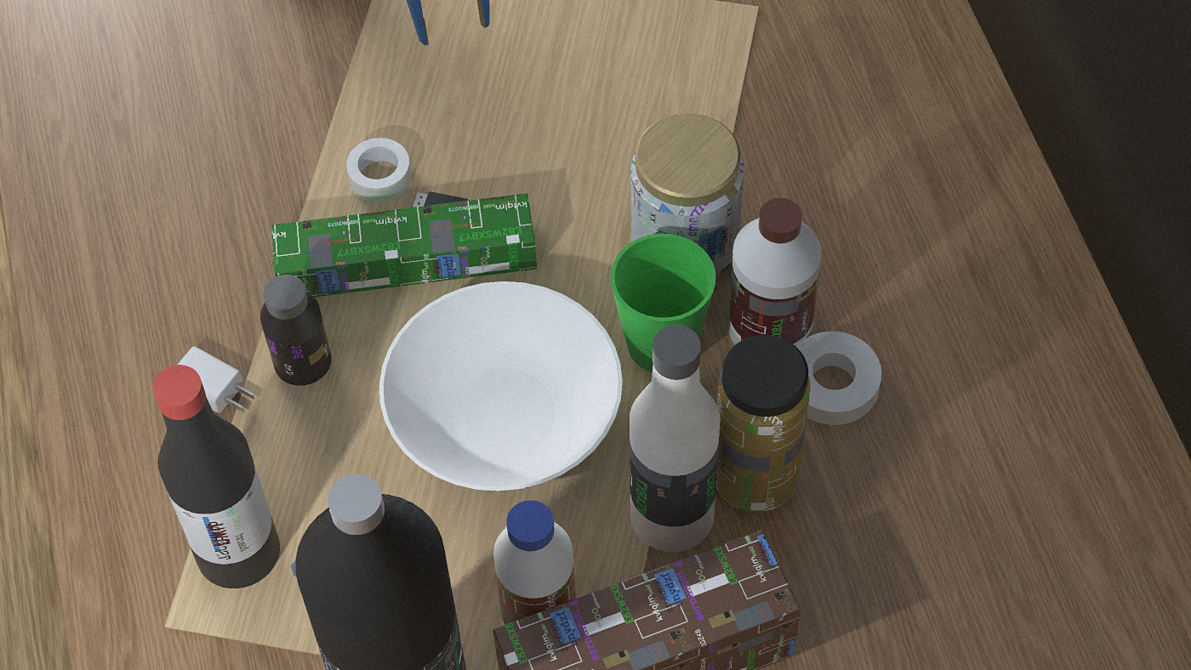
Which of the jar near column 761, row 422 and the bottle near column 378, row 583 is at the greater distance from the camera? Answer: the jar
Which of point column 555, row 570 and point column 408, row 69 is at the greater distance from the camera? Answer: point column 408, row 69
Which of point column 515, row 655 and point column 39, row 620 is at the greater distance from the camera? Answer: point column 39, row 620
